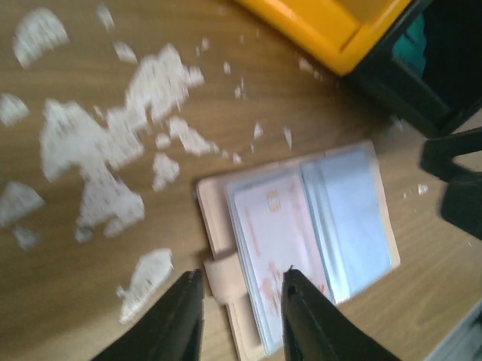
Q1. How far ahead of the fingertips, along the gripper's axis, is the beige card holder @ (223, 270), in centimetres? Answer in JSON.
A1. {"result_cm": 4.8}

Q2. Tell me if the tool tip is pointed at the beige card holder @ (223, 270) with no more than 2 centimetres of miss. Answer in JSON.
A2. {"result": false}

